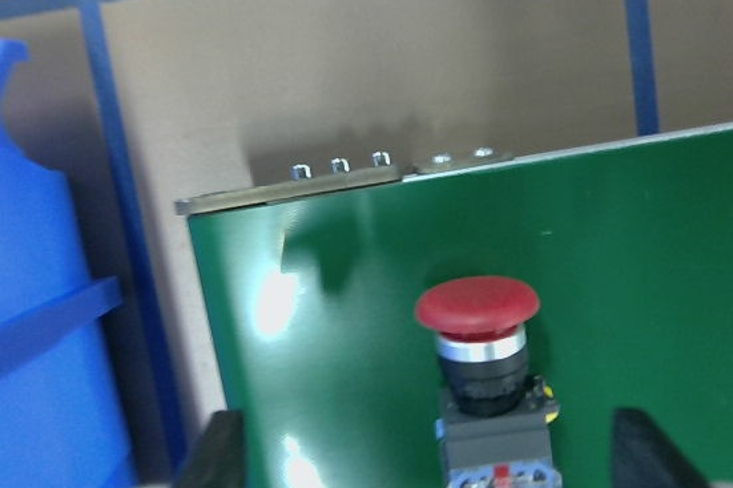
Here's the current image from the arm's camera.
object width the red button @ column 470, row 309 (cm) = 2.2
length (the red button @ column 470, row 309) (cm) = 4.2
